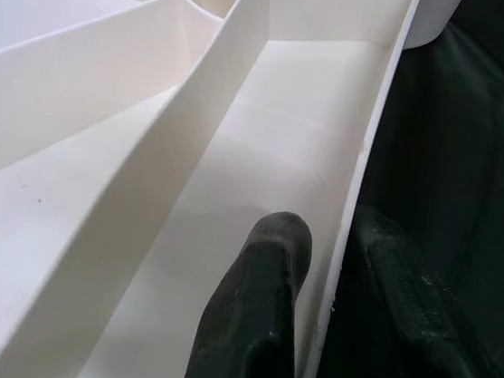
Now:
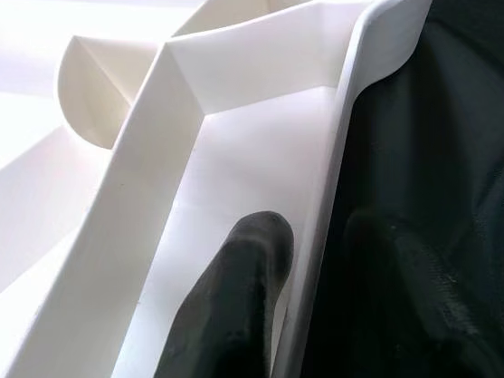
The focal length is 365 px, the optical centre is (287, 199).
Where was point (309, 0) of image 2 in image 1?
out of view
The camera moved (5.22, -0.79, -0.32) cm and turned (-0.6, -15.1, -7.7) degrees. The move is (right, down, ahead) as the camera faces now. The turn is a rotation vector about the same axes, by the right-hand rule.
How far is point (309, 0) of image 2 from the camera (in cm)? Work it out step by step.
Same point in image 1: out of view, so can't triangulate
Depth by eye ≈ 12.5 cm
